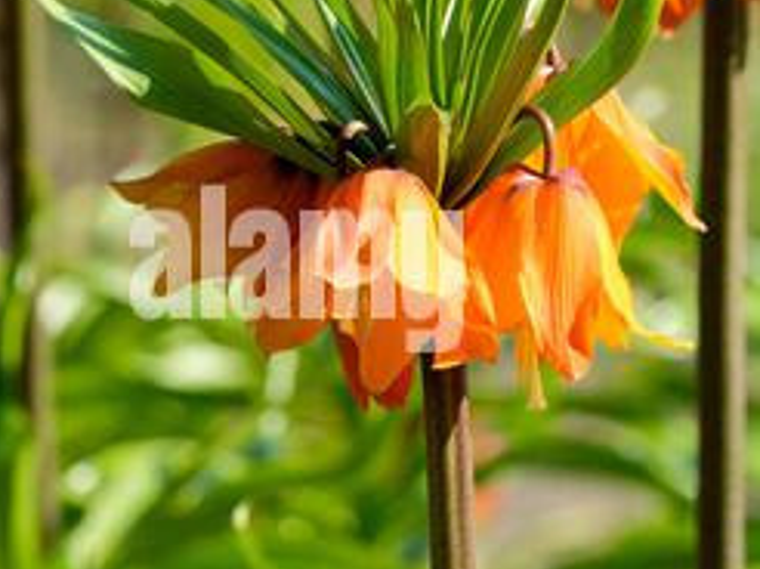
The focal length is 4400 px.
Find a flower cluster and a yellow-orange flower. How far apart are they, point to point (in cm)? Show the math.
Flower cluster: pixel (427, 248), depth ≈ 111.2 cm
Yellow-orange flower: pixel (551, 270), depth ≈ 114.2 cm
Difference in the image plane ≈ 3.3 cm
Depth difference = 114.2 - 111.2 = 3.0 cm
Straight-line distance = √(difference in the image plane² + depth difference²) = √(3.3² + 3.0²) = 4.5 cm
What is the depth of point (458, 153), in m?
1.150
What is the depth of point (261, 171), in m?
1.158
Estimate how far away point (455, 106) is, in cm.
114.1
